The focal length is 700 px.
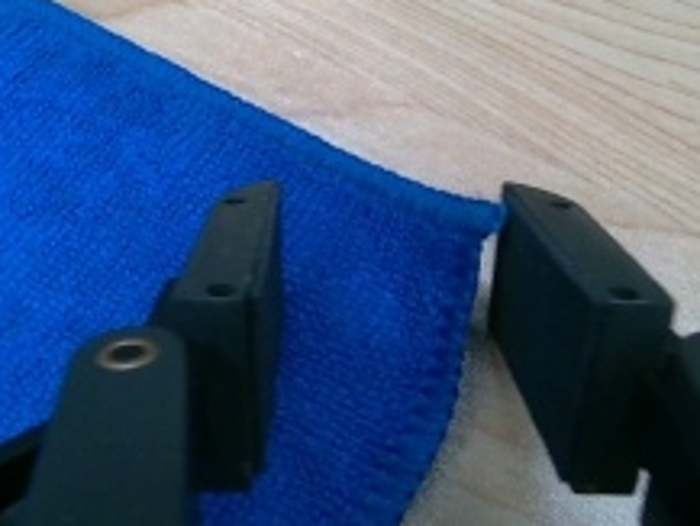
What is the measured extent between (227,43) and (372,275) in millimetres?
68

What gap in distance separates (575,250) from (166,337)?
4.6cm

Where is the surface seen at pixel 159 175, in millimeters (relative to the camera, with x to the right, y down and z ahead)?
(-33, -15, 121)

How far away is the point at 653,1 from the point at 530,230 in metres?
0.09

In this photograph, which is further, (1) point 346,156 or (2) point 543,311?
(1) point 346,156

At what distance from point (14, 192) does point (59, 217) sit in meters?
0.01

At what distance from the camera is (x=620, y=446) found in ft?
0.25

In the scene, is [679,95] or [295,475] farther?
[679,95]

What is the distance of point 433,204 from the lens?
0.338 feet

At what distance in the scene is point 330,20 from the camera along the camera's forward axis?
14.1cm

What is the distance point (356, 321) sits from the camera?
98mm

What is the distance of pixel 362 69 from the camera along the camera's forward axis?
5.32 inches

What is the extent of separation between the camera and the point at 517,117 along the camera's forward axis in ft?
0.43

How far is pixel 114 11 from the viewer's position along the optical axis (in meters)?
0.14

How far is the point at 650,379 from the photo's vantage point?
73 mm

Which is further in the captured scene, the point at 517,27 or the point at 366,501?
the point at 517,27

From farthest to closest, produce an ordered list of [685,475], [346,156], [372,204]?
[346,156] > [372,204] > [685,475]

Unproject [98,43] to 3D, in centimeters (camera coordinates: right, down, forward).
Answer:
(-5.0, -4.3, 13.4)

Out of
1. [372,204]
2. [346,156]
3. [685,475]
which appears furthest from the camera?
[346,156]

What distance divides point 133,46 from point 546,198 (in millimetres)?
87

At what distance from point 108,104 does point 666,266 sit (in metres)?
0.10

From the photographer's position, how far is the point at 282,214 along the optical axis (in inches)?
3.98

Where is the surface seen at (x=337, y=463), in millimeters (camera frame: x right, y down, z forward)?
(-2, 24, 87)
